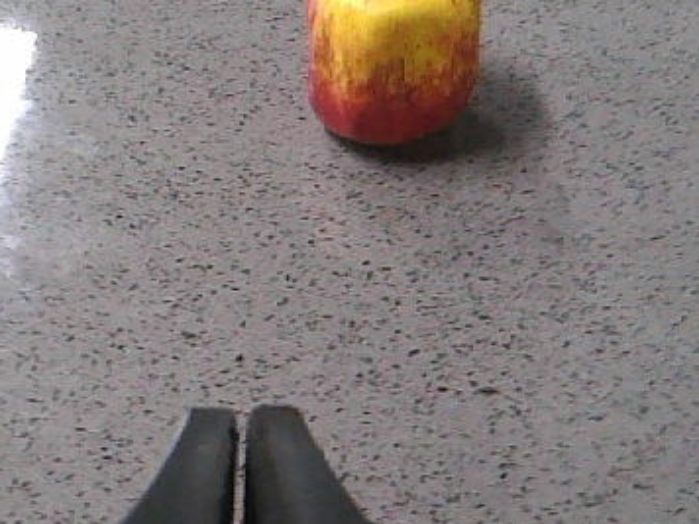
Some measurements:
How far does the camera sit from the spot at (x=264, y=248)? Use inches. 13.3 in
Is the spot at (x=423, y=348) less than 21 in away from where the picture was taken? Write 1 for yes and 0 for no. 1
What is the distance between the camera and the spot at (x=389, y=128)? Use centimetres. 35.5 cm
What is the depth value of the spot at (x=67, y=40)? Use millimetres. 412 mm
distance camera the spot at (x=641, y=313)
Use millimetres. 328 mm
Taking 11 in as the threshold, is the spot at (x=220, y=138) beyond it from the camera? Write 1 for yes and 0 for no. 1
